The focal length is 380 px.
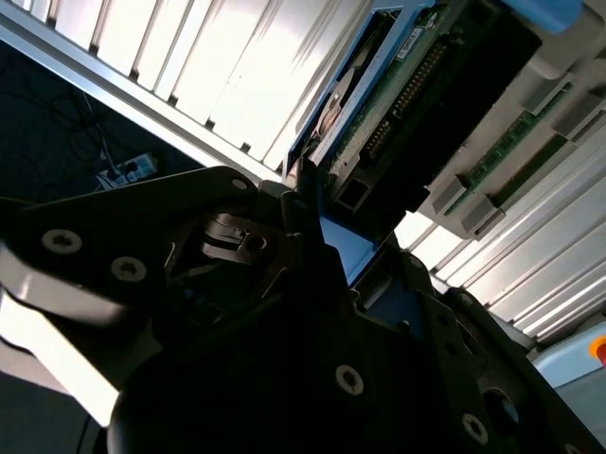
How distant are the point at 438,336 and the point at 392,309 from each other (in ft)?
0.081

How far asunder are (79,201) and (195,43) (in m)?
0.289

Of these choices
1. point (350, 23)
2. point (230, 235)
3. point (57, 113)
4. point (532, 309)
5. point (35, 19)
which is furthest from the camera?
point (57, 113)

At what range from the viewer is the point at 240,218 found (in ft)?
0.350

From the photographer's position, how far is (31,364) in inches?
3.00

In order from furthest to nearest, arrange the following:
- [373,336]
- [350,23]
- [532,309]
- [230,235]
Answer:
1. [532,309]
2. [350,23]
3. [230,235]
4. [373,336]

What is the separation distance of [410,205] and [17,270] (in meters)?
0.108

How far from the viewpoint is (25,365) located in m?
0.076

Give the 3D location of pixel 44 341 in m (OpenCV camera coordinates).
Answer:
(-0.047, 0.021, 0.067)

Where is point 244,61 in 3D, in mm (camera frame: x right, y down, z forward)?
(-50, -142, 323)

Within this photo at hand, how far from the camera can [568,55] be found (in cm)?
16.7

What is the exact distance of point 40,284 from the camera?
2.49 inches

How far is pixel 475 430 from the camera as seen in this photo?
6.9 cm

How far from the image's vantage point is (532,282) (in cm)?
40.2

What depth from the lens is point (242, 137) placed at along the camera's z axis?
0.359 m

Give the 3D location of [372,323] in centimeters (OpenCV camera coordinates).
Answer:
(1.7, 2.4, 9.0)

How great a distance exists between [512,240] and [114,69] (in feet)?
1.377

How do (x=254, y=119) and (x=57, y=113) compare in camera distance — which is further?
(x=57, y=113)

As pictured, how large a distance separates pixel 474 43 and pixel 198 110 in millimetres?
292

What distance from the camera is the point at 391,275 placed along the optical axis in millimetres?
127

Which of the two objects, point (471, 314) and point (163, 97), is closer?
point (471, 314)

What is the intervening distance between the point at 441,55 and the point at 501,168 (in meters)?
0.267

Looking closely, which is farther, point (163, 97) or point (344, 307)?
point (163, 97)
